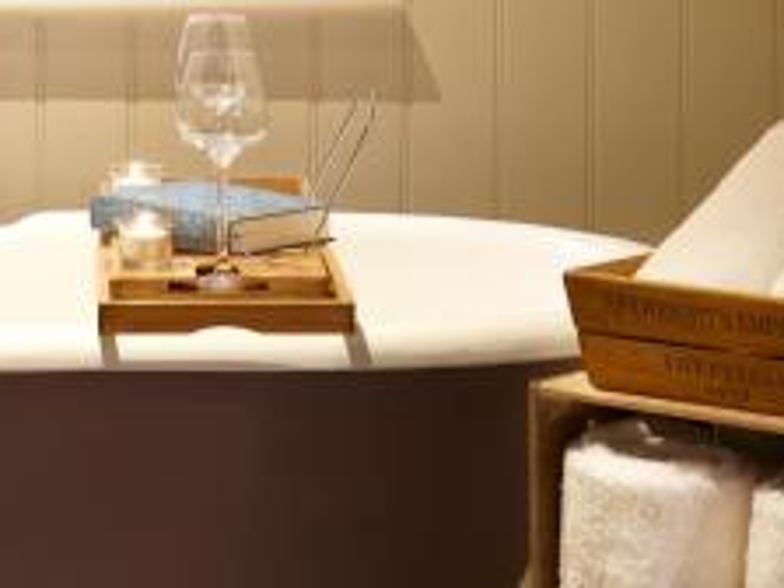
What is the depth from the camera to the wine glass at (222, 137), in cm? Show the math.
Opposite edges: (220, 13), (220, 290)
Physical size across the view ≈ 29.0 cm
Apparent size = 290 - 13 = 277 px
Focal length ≈ 2850 px
Depth = focal length * physical size / apparent size = 2850 * 29.0 / 277 = 298.4 cm
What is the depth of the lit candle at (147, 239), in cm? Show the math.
Opposite edges: (143, 209), (143, 268)
Physical size across the view ≈ 6.3 cm
Apparent size = 268 - 209 = 59 px
Depth = focal length * physical size / apparent size = 2850 * 6.3 / 59 = 304.3 cm
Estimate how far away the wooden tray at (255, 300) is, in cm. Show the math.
Opposite edges: (97, 292), (351, 291)
Physical size across the view ≈ 25.8 cm
Apparent size = sqrt((351 - 97)^2 + (292 - 291)^2) = 254 px
Depth = focal length * physical size / apparent size = 2850 * 25.8 / 254 = 289.5 cm
